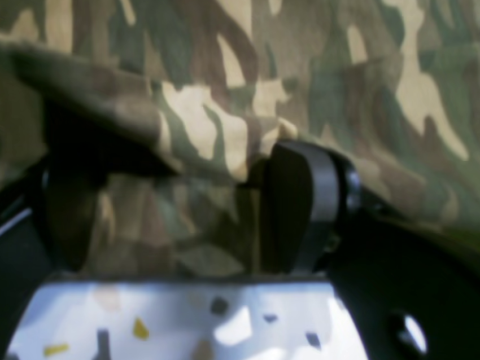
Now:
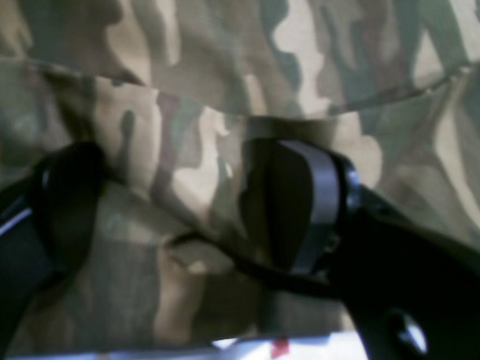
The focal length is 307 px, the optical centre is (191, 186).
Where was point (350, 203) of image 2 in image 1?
on the gripper
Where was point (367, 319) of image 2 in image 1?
on the gripper
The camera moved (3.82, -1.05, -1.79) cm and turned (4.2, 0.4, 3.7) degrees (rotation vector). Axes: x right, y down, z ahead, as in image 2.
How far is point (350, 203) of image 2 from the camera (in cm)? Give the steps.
Match in image 1: it moves with the camera, so can't triangulate
Estimated depth ~ 7.2 cm
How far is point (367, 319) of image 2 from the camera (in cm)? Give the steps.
Match in image 1: it moves with the camera, so can't triangulate
Estimated depth ~ 7.3 cm
